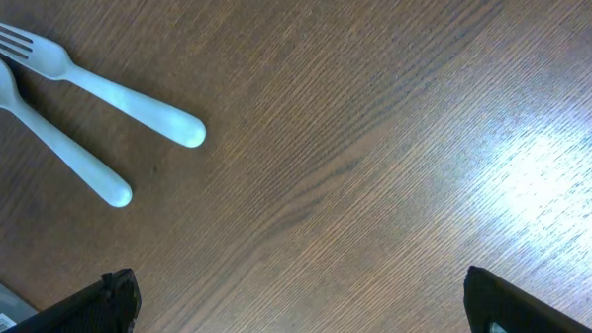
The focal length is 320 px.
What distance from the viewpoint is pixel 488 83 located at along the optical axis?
0.21 metres

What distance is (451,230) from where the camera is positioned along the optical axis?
0.23 meters

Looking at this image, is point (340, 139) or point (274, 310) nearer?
point (340, 139)

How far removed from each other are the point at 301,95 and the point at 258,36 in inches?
1.93

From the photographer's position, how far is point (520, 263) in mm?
234

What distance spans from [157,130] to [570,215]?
0.30m

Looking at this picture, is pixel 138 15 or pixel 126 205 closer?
pixel 138 15

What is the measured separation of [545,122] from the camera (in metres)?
0.22

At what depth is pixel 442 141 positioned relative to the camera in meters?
0.22

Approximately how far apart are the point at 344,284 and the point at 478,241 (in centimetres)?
10.4

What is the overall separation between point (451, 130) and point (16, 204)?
1.102 feet

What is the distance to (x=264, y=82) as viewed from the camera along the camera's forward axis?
0.22 m

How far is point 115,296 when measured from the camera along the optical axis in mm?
83

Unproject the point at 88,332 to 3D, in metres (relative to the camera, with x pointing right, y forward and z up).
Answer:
(-0.048, 0.073, -0.039)

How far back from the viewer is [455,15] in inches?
8.18

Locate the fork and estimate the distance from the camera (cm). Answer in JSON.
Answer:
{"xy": [109, 91], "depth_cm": 22.2}

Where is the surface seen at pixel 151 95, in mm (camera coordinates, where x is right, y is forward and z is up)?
(-104, 229, 51)
